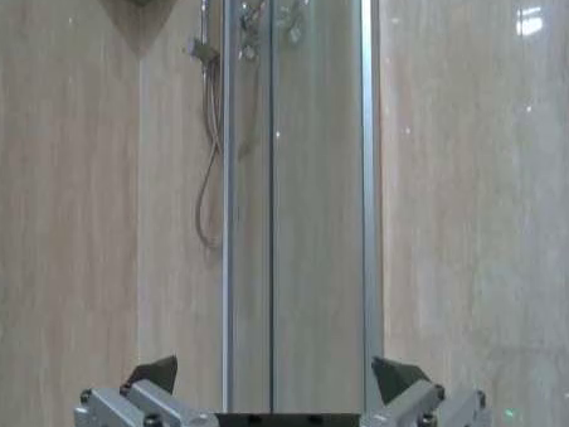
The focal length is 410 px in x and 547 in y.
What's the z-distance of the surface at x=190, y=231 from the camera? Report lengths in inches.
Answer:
That's 47 in.
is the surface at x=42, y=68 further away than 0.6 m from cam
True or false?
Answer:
True
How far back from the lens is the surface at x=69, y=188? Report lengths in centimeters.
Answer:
The camera is 117 cm from the surface at x=69, y=188.
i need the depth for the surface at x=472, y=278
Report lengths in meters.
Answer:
That's 0.83 m.
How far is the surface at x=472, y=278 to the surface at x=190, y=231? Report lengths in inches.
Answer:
approx 30 in
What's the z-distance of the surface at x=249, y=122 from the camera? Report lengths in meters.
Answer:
1.11 m, roughly.
